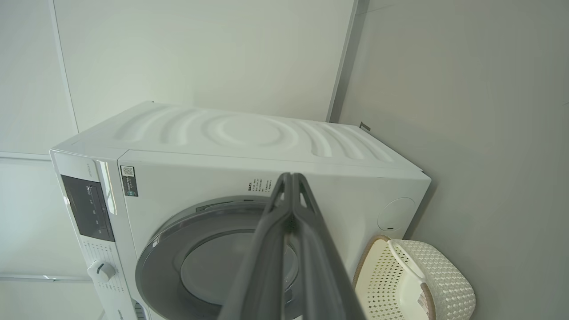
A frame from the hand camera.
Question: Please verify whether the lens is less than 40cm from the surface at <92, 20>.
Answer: No

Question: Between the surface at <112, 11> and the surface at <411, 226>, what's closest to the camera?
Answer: The surface at <411, 226>

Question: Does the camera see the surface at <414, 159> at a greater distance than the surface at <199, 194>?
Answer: Yes

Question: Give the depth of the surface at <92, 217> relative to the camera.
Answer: 41.1cm

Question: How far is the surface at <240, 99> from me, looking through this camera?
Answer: 105.2cm

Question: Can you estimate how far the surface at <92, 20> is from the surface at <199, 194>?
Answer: 95.9cm

